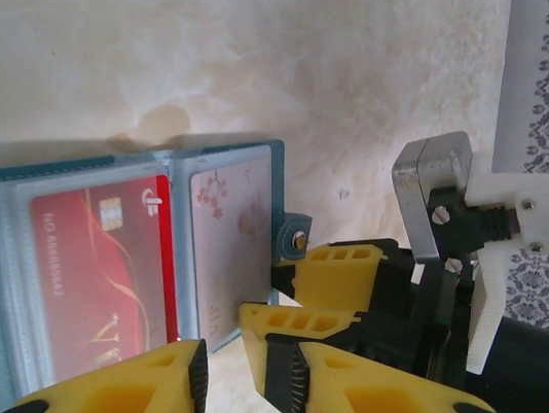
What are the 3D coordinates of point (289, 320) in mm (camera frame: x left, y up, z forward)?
(-6, -51, 180)

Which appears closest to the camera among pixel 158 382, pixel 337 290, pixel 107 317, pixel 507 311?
pixel 158 382

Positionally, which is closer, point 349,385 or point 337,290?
point 349,385

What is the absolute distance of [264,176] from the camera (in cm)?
21.1

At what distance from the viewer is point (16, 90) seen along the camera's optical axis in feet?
0.400

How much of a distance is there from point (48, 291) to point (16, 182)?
35 mm

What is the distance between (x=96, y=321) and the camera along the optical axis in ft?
0.449

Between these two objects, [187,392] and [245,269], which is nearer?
[187,392]

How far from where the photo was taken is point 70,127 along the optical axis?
5.37 inches

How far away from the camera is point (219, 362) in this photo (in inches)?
8.53

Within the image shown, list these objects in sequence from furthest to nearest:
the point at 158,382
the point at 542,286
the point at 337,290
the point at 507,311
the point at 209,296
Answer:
the point at 507,311
the point at 542,286
the point at 337,290
the point at 209,296
the point at 158,382

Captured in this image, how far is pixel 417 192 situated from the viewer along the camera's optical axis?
148 millimetres

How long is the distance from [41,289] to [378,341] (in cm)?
11.9

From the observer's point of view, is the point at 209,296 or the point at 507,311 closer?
the point at 209,296

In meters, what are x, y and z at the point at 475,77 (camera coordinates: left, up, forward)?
(-0.238, 0.153, 0.497)

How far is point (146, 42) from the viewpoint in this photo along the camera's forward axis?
155mm

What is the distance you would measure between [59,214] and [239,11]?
12.6 cm

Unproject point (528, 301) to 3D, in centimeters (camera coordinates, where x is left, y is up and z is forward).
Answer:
(-41.9, -15.7, 68.9)

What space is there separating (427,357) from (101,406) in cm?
13.0

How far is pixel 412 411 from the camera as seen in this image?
0.066m

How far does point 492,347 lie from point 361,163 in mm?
170

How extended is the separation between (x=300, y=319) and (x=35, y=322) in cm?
10.7

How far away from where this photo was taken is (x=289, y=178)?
0.788 ft
